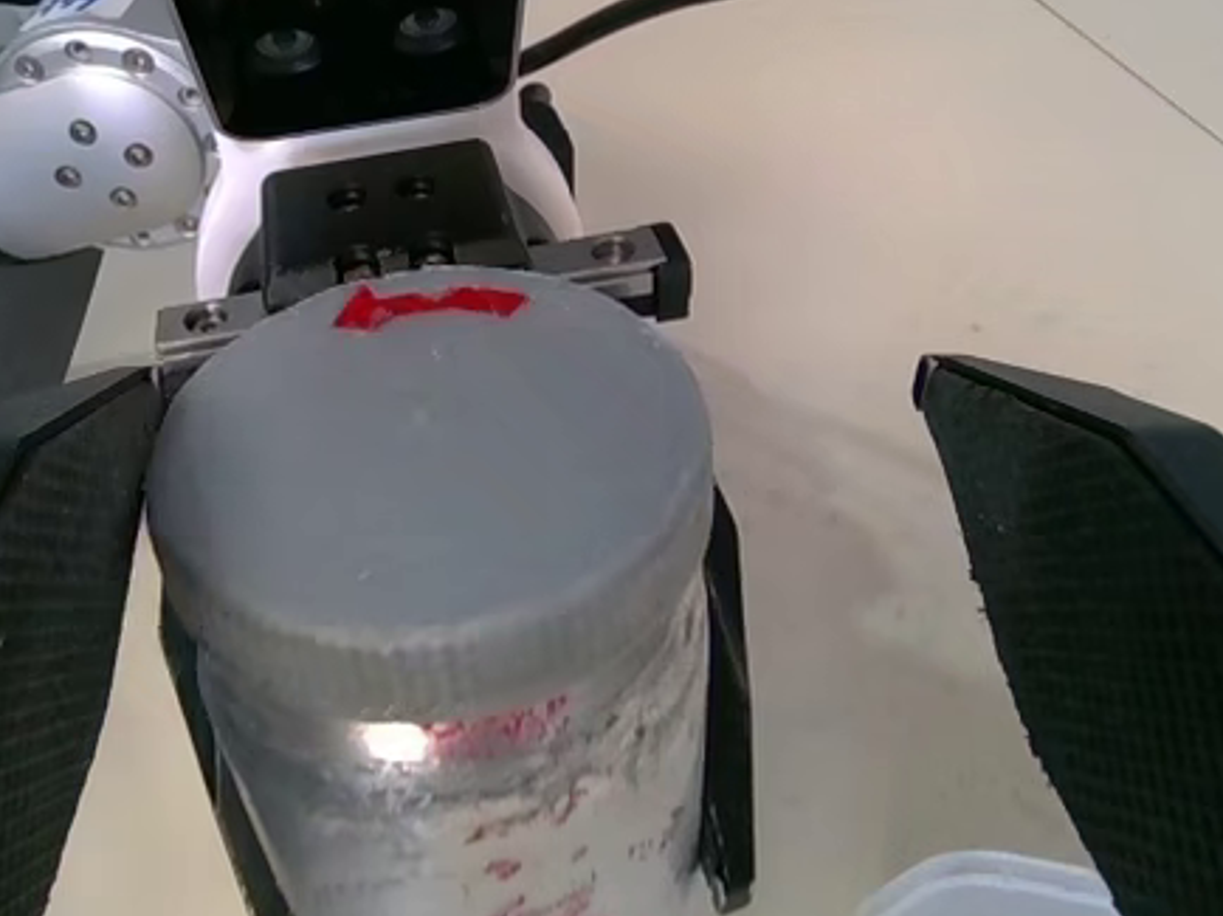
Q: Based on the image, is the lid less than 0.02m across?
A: No.
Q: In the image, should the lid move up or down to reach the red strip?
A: Up.
